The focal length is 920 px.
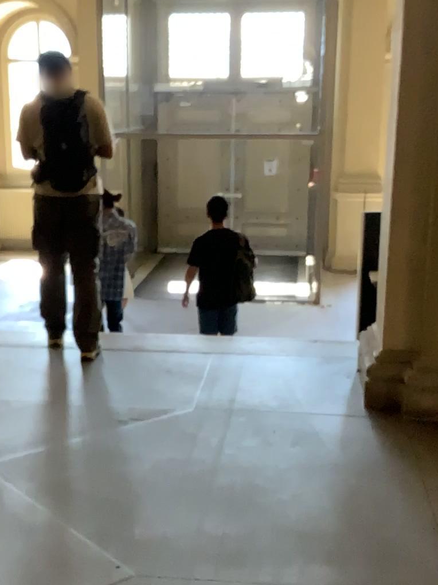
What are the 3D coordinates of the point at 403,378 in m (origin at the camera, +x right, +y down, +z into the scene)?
(0.90, 0.42, 4.54)

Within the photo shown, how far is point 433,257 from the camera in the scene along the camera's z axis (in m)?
4.43

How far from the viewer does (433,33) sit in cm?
421

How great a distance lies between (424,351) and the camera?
4546 mm

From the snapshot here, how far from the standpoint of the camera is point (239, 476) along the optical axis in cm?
376

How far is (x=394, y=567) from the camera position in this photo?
3.04 m

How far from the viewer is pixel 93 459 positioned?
3.92 m

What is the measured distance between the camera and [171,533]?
327cm

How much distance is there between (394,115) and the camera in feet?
14.5

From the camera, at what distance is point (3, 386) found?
486cm
